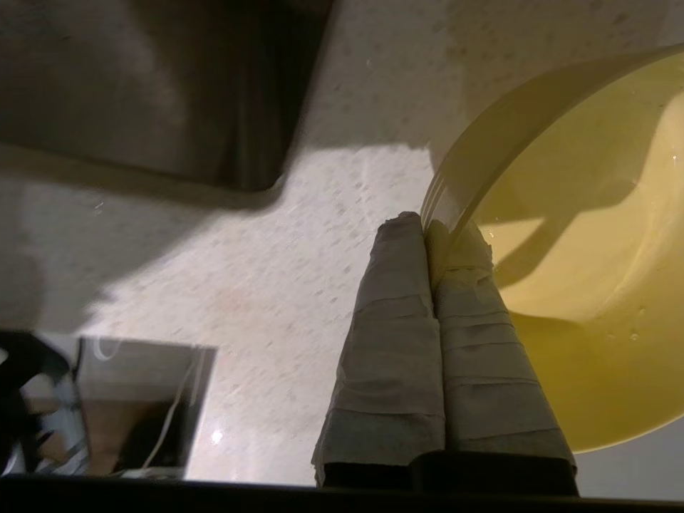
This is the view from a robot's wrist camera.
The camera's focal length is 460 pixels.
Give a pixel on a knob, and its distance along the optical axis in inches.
not in this picture
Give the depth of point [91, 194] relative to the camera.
7.4 inches
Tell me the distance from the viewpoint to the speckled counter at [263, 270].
8.9 inches
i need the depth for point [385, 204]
8.2 inches
